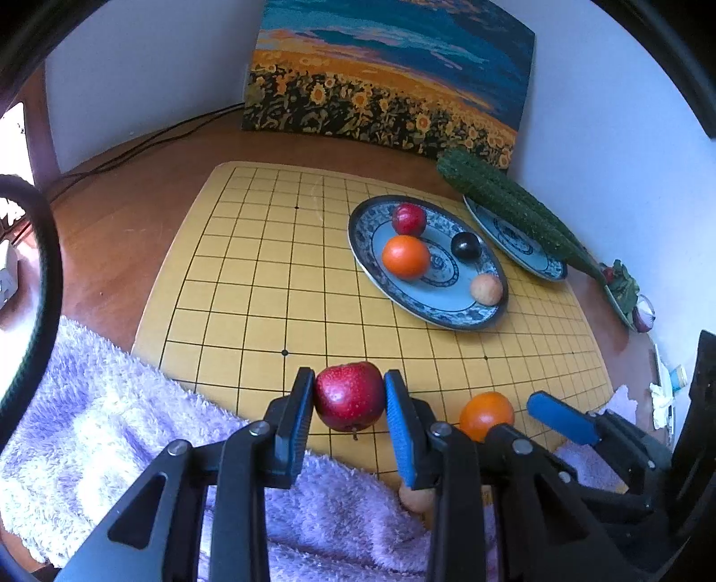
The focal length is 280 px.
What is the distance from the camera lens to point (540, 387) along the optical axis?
0.583 ft

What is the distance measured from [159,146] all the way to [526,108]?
2.234ft

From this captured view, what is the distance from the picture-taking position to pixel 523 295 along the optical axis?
0.241 m

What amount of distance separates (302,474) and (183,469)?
0.212ft

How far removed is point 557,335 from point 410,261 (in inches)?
7.61

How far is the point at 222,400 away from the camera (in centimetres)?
12.3

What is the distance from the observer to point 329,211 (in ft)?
0.759

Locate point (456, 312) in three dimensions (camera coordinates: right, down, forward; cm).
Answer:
(8.2, 0.6, 19.2)

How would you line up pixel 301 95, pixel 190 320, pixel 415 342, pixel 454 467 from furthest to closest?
1. pixel 301 95
2. pixel 415 342
3. pixel 190 320
4. pixel 454 467

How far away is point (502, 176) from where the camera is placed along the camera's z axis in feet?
0.958

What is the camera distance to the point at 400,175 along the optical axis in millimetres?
321

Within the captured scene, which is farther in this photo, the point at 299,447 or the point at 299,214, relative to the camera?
the point at 299,214

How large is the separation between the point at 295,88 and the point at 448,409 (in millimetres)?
419

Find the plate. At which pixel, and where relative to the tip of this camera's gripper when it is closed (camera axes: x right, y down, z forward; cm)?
[447,313], offset (7.4, -2.9, 5.8)

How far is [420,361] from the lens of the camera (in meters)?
0.166

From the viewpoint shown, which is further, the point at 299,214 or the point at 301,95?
the point at 301,95

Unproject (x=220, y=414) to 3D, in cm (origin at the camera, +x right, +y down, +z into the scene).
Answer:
(-5.9, 5.2, 11.2)

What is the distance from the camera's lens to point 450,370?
0.551 ft

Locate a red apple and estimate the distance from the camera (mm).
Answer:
(349, 395), 104 mm
